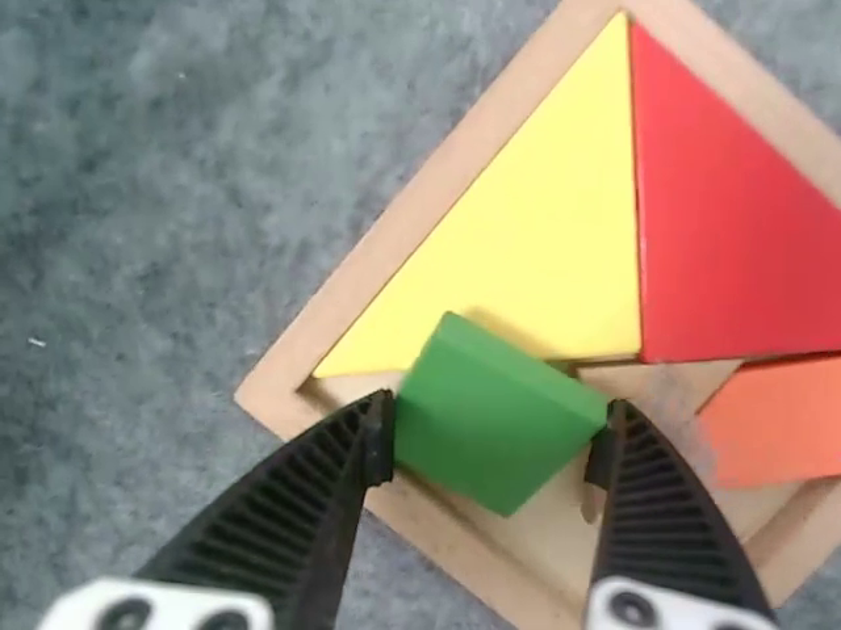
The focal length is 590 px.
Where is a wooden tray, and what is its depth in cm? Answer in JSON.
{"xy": [523, 563], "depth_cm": 13.3}
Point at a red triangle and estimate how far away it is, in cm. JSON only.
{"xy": [740, 236], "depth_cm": 11.7}
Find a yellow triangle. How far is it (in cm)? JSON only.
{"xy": [532, 255], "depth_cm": 11.8}
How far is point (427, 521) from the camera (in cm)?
12.3
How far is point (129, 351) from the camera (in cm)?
12.5
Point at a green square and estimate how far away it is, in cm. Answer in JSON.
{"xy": [492, 420], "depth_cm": 11.3}
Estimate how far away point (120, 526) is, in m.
0.129
